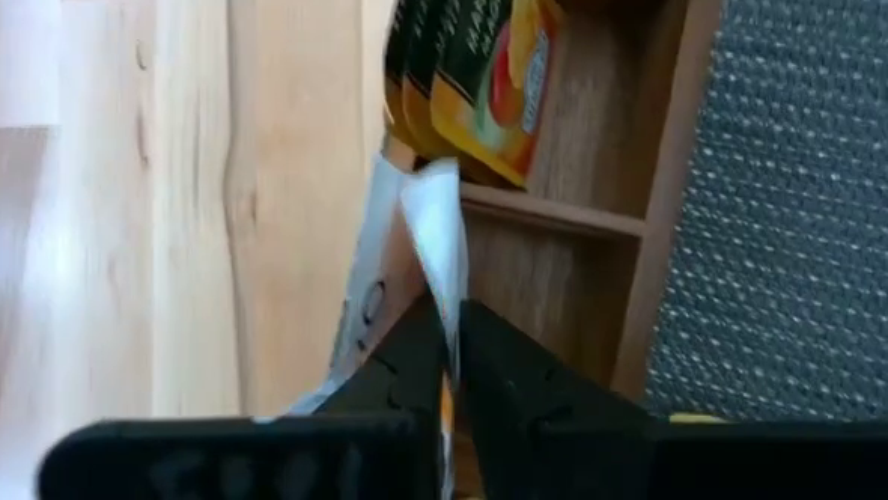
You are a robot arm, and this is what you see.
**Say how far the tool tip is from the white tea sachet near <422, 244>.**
0.023m.

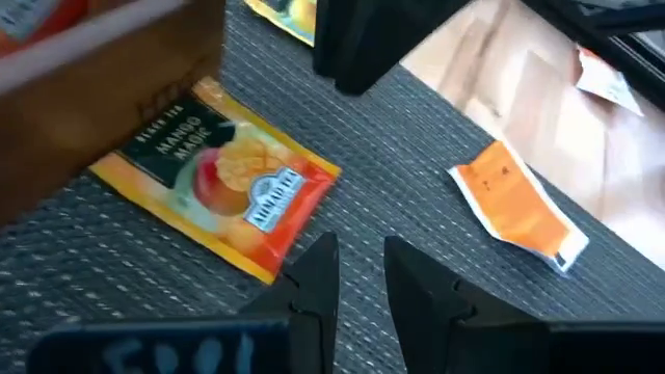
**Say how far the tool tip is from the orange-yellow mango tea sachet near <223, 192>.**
0.063m.

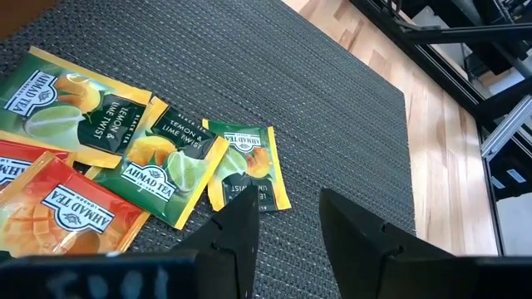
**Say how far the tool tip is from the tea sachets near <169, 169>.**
0.104m.

